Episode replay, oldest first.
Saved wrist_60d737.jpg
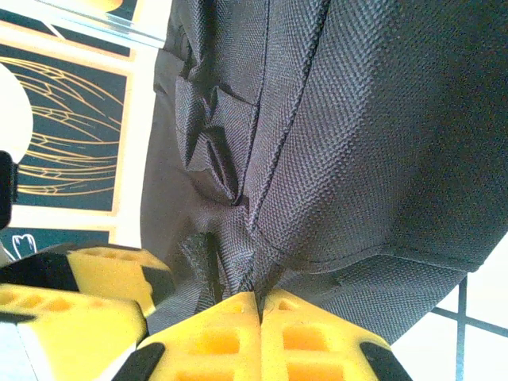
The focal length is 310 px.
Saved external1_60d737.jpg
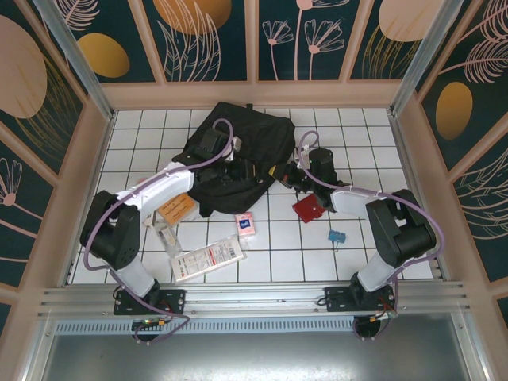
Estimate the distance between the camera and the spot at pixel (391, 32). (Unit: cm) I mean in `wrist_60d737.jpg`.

approx. 6.2 cm

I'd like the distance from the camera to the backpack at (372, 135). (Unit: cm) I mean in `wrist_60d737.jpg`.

approx. 7.0 cm

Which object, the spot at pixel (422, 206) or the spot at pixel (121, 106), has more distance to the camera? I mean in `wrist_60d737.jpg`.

the spot at pixel (121, 106)

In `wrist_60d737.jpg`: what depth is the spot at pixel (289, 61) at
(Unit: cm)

approx. 7.2 cm

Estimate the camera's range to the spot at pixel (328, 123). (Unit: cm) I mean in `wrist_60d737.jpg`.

approx. 7.0 cm

